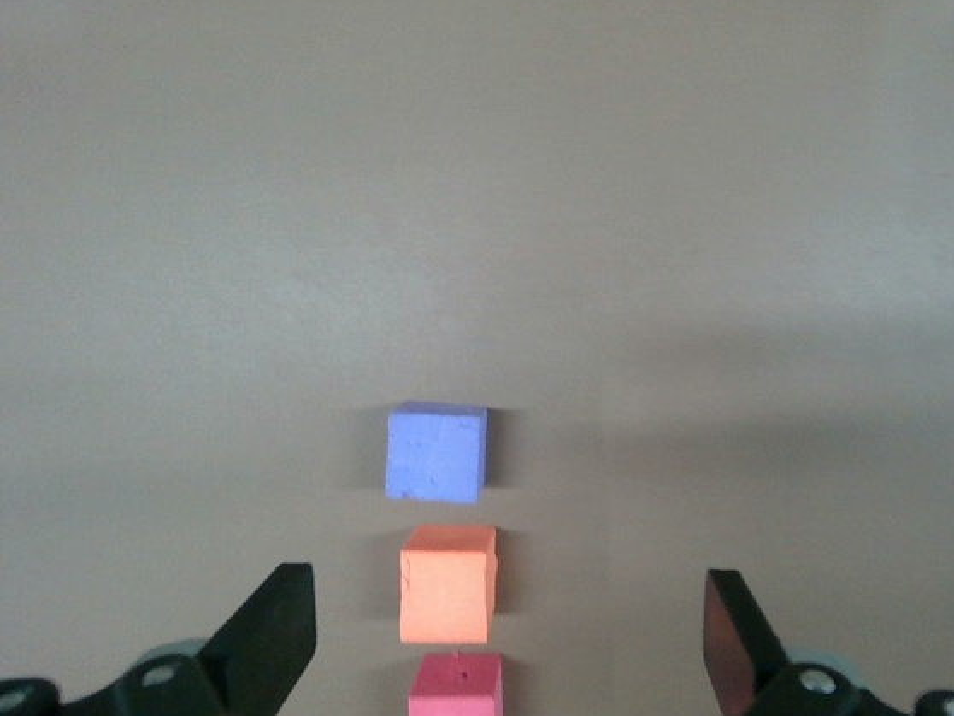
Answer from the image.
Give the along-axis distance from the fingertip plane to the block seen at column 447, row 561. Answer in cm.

27.5 centimetres

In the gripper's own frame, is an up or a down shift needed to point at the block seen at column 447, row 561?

down

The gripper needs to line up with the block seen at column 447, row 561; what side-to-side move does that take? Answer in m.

left 0.061 metres

